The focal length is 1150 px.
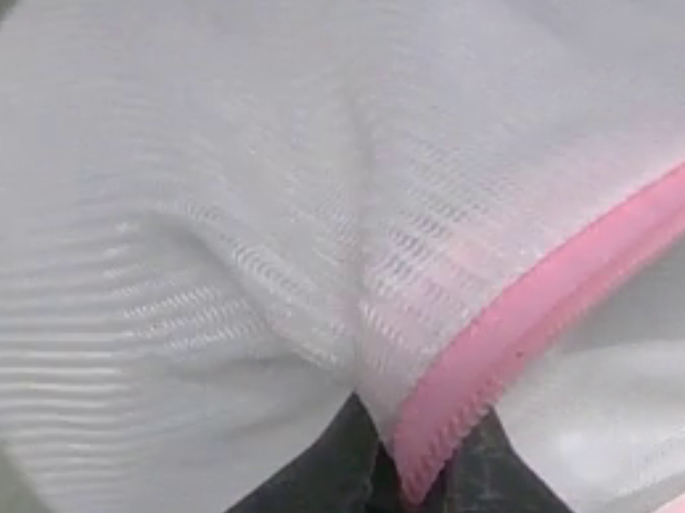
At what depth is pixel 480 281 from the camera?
0.377 feet

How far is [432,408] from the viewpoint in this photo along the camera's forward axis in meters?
0.12

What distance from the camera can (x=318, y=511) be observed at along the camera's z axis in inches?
3.64

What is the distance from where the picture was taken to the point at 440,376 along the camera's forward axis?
11.7 cm

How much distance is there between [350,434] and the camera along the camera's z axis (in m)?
0.11

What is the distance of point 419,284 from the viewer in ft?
0.39

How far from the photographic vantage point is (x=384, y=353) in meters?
0.12

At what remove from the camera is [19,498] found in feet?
0.93
